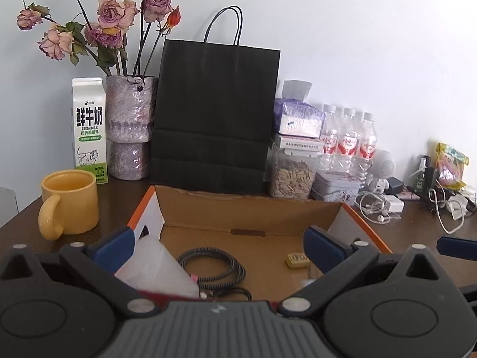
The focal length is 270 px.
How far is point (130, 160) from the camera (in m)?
0.59
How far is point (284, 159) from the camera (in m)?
0.57
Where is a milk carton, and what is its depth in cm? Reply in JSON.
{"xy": [89, 114], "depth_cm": 49.9}
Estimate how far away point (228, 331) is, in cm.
5.0
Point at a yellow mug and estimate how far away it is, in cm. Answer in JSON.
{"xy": [70, 208], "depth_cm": 34.6}
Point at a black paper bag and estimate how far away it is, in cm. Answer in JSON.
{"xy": [216, 91], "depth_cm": 54.5}
